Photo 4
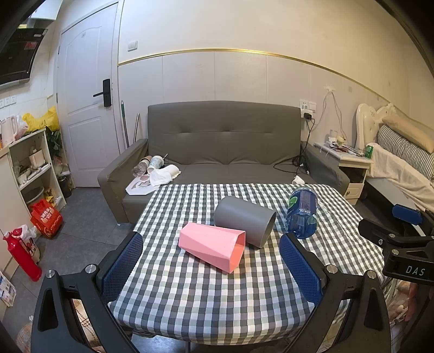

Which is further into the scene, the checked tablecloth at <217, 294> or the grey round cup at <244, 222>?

The grey round cup

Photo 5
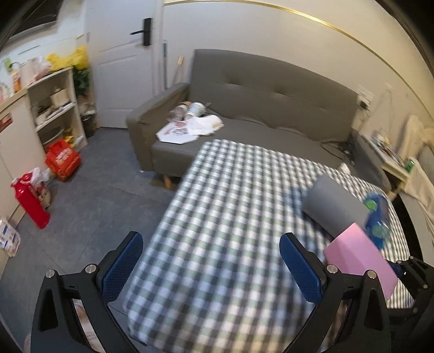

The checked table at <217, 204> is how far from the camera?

240 millimeters

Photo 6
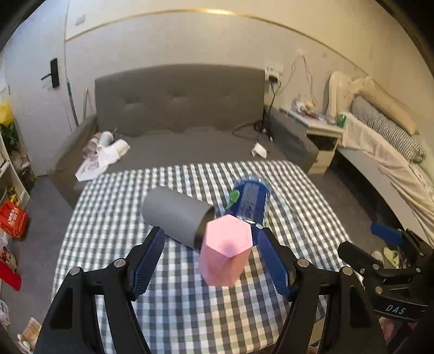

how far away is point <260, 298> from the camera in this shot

187 millimeters

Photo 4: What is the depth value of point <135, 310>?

167 millimeters

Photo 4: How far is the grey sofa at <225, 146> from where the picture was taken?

1151 millimeters

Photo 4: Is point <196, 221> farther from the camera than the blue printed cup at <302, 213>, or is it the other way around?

Point <196, 221>

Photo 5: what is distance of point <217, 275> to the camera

166 millimeters

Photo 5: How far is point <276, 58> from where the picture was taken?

780 millimeters

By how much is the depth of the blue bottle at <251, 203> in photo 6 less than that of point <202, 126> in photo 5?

556 millimeters

